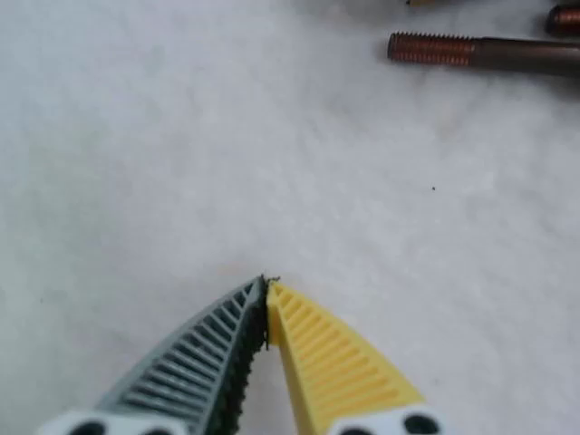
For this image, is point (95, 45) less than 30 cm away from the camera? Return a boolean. True
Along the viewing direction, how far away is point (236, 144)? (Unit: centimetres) 14.7 cm.
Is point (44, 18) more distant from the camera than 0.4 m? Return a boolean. False
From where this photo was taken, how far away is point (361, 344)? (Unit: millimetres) 98 mm.
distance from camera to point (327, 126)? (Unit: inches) 5.6 in.
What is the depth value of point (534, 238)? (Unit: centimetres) 12.3 cm.
